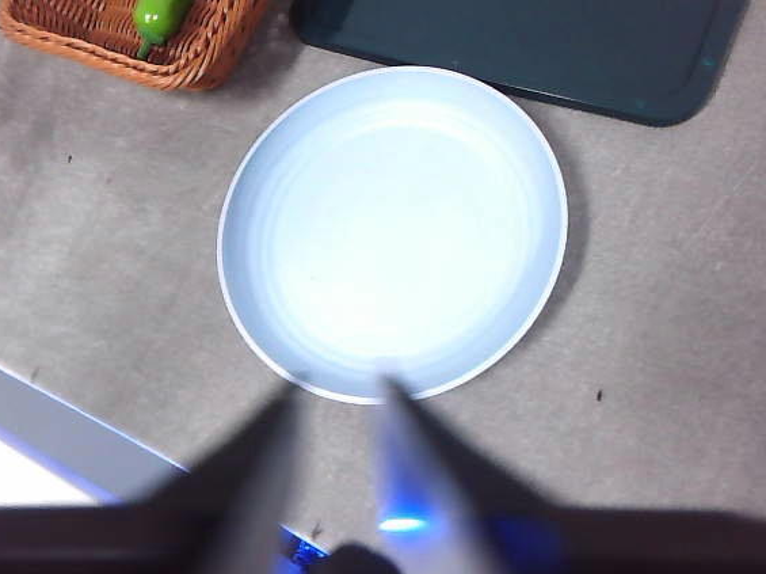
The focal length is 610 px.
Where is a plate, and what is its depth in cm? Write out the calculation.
Position in the image: (393, 224)
Opposite edges: (218, 234), (566, 234)
Span in the image = 566 - 218 = 348 px
True span ~ 19.7 cm
Depth = focal length * true span / span in the image = 610 * 19.7 / 348 = 34.5 cm
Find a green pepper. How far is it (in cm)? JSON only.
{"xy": [162, 7], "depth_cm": 42.6}
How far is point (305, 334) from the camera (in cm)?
36.2
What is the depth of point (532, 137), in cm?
33.1
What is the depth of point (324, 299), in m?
0.365
